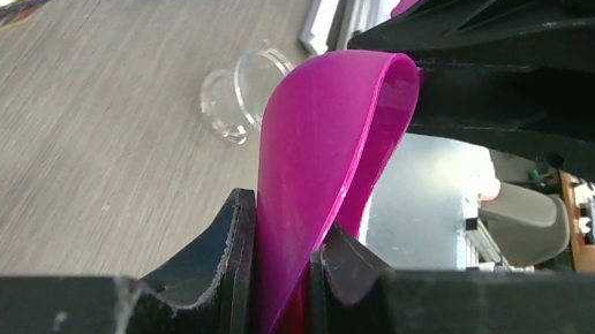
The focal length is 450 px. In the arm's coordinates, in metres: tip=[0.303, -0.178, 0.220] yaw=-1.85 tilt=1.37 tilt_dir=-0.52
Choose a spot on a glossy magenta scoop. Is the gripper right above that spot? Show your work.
Glossy magenta scoop: pixel (338, 115)
Spot straight below the gripper: (19, 256)
Gap right in the picture ≈ -0.016 m (measured in the arm's xy plane; from this camera angle, the point appears right of the landing spot)
Gap up in the picture ≈ 0.014 m
Picture right, in the arm's axes = (cos(yaw), sin(yaw)) = (cos(-1.85), sin(-1.85)) = (-0.276, -0.961)
Picture up, in the arm's axes = (-sin(yaw), cos(yaw)) = (0.961, -0.276)
Move = gap right × picture right + gap up × picture up = -0.016 × (-0.276, -0.961) + 0.014 × (0.961, -0.276) = (0.018, 0.012) m
New position = tip + move = (0.303, -0.178) + (0.018, 0.012) = (0.321, -0.166) m
Distance to move = √(0.018² + 0.012²) = 0.022 m
Lined up (within 0.02 m)? 0.022 ≥ 0.02, so no
